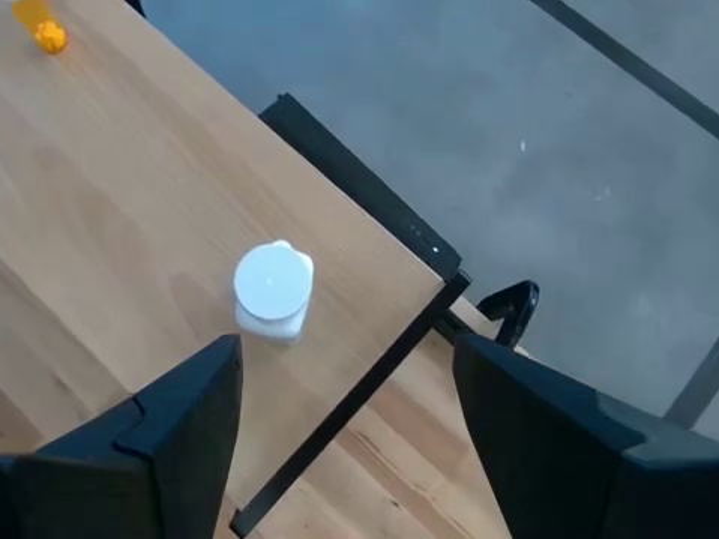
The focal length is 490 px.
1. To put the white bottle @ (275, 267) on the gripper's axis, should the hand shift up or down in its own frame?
down
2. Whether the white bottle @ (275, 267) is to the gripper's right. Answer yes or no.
no
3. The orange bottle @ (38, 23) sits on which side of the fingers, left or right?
left
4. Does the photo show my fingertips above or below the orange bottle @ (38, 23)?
below
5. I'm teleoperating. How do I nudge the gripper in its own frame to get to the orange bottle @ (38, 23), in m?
left by 0.204 meters, up by 0.100 meters and forward by 0.283 meters
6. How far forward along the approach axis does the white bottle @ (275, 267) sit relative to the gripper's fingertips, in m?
0.133 meters
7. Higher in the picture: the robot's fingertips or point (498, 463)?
the robot's fingertips
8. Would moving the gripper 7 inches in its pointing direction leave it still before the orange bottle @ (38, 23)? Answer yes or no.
yes
